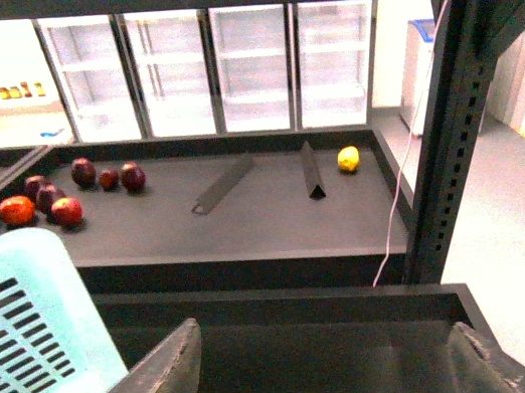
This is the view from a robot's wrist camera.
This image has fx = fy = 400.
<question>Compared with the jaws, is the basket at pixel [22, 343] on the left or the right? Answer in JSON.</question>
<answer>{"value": "left"}</answer>
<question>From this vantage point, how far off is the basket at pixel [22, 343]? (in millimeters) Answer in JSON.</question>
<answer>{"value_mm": 360}</answer>
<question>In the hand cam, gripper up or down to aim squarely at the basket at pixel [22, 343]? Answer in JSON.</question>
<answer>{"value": "down"}</answer>
